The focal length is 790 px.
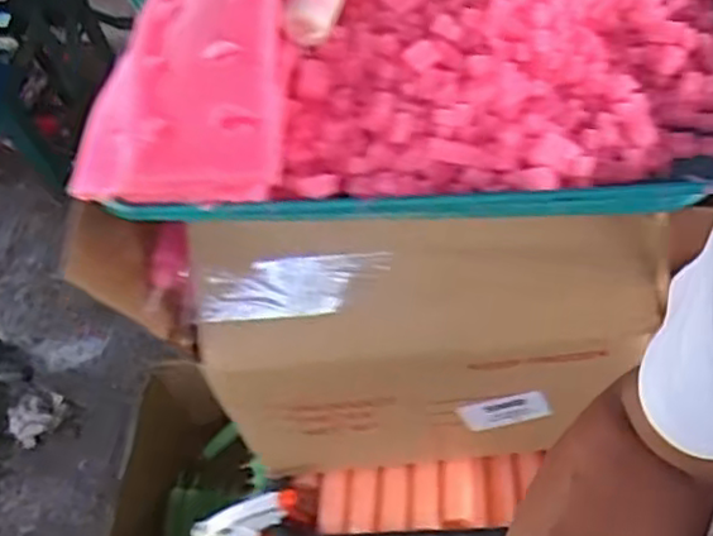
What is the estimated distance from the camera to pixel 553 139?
0.483m

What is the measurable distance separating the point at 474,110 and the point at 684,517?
0.905 ft

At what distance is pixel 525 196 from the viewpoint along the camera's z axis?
47.9 cm

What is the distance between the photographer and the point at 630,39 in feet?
1.737

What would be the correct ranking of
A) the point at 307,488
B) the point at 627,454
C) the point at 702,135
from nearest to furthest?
1. the point at 627,454
2. the point at 702,135
3. the point at 307,488

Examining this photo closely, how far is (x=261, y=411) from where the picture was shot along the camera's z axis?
697 millimetres

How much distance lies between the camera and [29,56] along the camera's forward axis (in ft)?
7.443

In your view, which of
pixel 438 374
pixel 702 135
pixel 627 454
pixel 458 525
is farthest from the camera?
pixel 458 525

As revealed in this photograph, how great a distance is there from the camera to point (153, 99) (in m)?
0.527

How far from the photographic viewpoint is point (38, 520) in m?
1.713

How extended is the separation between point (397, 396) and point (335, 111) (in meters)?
0.257

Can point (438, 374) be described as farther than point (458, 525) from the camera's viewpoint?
No

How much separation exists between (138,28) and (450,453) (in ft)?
1.519

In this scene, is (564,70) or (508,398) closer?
(564,70)

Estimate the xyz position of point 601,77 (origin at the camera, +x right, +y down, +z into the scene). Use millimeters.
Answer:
(163, -128, 508)

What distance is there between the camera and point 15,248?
221.6 centimetres

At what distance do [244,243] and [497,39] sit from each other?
0.235 m

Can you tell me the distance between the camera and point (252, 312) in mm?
624

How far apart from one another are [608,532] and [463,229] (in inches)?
9.52

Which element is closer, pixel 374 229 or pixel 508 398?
pixel 374 229

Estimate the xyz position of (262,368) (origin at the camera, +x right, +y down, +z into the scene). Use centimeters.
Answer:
(-7.0, 7.7, 63.7)

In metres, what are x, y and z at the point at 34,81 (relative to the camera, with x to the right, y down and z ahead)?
(-0.861, -0.513, 2.307)

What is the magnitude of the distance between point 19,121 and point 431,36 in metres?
1.940
